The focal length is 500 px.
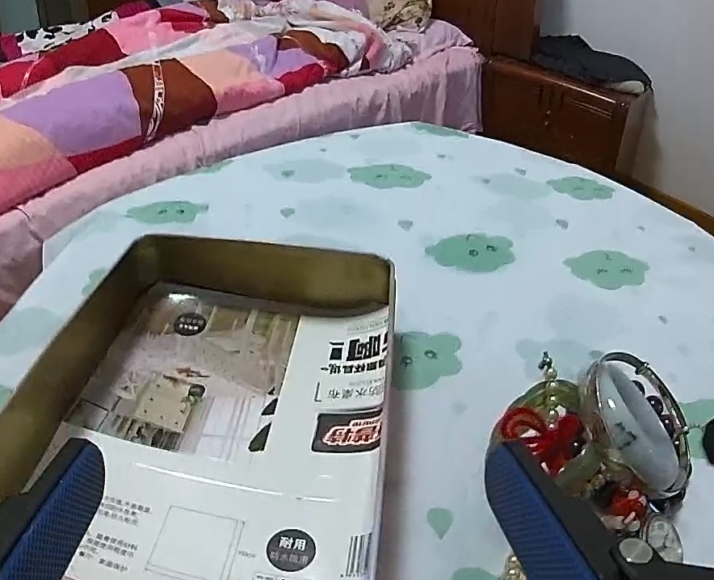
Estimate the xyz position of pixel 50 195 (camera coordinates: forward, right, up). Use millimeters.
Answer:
(704, -504, 164)

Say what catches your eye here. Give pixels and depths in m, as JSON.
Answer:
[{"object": "open tin box", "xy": [199, 442], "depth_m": 0.208}, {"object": "cloud-print desk", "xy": [530, 250], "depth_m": 0.349}]

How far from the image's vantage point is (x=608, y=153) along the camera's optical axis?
1.391 meters

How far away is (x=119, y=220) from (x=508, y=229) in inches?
11.68

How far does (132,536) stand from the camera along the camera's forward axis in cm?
16.3

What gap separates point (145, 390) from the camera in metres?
0.229

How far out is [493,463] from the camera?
111mm

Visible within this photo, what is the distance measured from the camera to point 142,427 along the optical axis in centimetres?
21.0

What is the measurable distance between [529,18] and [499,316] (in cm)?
162.3

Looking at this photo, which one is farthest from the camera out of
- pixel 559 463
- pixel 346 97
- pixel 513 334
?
pixel 346 97

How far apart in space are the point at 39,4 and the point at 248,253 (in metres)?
3.984

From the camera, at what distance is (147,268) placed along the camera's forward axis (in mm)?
273

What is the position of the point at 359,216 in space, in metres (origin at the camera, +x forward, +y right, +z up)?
(0.374, 0.003, 0.055)

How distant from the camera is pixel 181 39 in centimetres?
110.1

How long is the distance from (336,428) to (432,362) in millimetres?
70

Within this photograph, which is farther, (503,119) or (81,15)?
(81,15)

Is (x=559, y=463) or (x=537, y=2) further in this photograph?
(x=537, y=2)

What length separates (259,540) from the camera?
172mm
